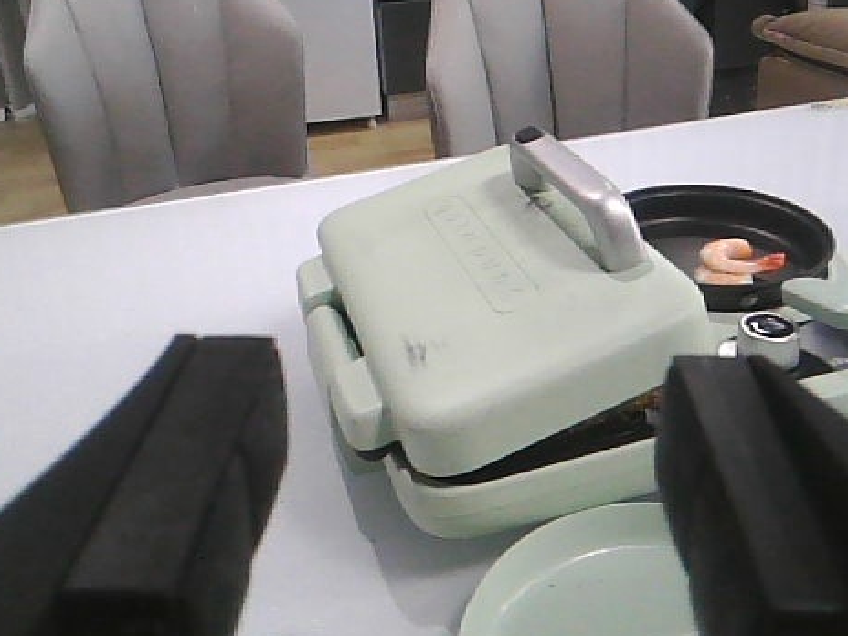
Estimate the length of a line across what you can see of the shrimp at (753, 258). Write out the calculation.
Actual size ~ 5.5 cm
Endpoints: (700, 252), (785, 262)
Size in the image = sqrt((785 - 700)**2 + (262 - 252)**2) = 86 px
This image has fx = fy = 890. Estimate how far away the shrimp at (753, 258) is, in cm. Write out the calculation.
Distance from the camera = focal length * actual size / size in the image = 890 * 5.5 / 86 = 56.9 cm
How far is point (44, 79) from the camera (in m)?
1.503
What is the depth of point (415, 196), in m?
0.597
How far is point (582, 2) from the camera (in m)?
1.498
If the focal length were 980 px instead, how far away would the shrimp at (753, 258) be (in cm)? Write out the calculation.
Distance from the camera = focal length * actual size / size in the image = 980 * 5.5 / 86 = 62.7 cm
